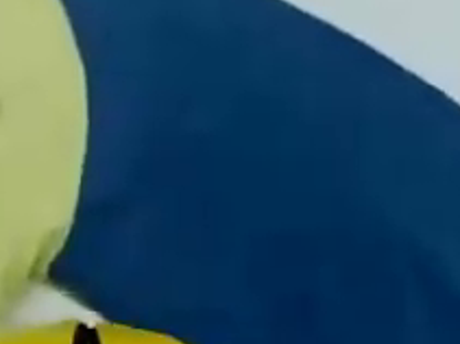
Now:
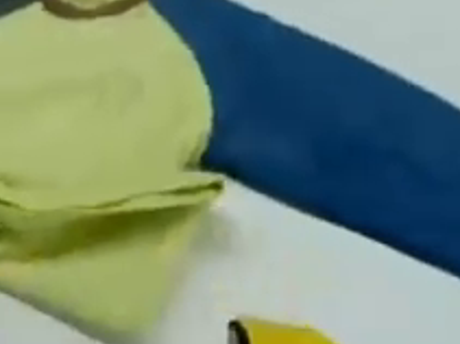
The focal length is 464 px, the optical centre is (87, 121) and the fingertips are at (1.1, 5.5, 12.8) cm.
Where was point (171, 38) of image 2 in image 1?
[55, 14]
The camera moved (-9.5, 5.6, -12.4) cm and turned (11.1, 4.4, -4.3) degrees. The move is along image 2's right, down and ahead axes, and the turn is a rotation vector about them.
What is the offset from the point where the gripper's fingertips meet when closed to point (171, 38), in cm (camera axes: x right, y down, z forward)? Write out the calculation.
In image 1: (55, 14)
Lens distortion: small
With the camera's turn undone = (55, 14) rotated by (-11.1, -4.4, 4.3) degrees = (25, 102)
Disparity in x = 25 − 171 = -146 px
Pixels from centre = 25 − 87 = -62 px
Depth = (focal length × move right − pixels from centre × move ahead) / disparity = (464 × (-9.5) − (-62) × (-12.4)) / (-146) = (-4408 − 768.8) / (-146) = -5176.8 / (-146) = 35.5 cm
Right of the camera ≈ 6.6 cm
Down from the camera ≈ -6.5 cm
From the fingertips = (right, down, depth) − fingertips = (6.6, -6.5, 35.5) − (1.1, 5.5, 12.8) = (5.5, -12.0, 22.7) cm
Would closing now pinch that exact spot? no
